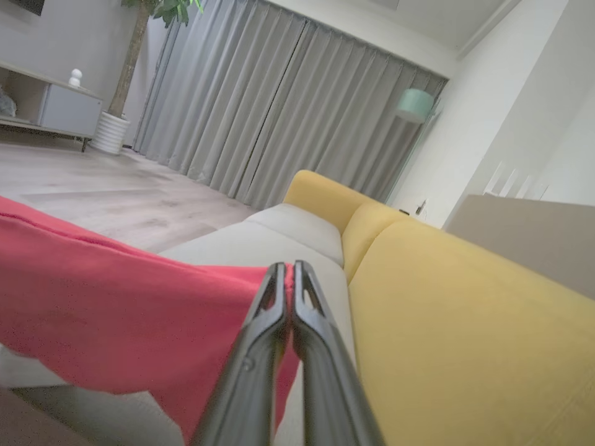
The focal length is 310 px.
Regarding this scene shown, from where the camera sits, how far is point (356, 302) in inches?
41.81

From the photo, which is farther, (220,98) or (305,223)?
(220,98)

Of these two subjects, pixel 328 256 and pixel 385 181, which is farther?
pixel 385 181

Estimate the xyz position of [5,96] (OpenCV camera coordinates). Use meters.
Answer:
(-1.997, -0.874, 2.008)

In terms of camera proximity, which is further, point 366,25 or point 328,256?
point 366,25

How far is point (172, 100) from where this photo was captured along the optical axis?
3573mm

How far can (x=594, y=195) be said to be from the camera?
108.3 cm

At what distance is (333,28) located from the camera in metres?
3.272

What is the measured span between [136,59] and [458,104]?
2.845 metres

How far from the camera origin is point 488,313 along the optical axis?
42.4 cm

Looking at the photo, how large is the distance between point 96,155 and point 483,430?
3.233 meters

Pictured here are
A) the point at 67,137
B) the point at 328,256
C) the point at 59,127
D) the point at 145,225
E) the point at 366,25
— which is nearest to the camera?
the point at 328,256

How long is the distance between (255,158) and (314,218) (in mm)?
1597

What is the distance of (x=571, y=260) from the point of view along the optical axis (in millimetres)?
700

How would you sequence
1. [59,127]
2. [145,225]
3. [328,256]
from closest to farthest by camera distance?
[328,256] < [145,225] < [59,127]

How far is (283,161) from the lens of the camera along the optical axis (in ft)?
11.573

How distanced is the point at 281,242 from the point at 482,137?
1187 millimetres

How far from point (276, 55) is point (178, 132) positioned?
139.5 centimetres

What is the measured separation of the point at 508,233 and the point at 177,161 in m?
3.472

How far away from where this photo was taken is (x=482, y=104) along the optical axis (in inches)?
72.79

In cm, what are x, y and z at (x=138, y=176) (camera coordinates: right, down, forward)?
(-140.6, -41.4, 268.4)

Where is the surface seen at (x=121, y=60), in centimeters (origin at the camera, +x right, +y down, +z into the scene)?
(-171.7, -159.1, 300.8)

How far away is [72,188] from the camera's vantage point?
1.776 metres
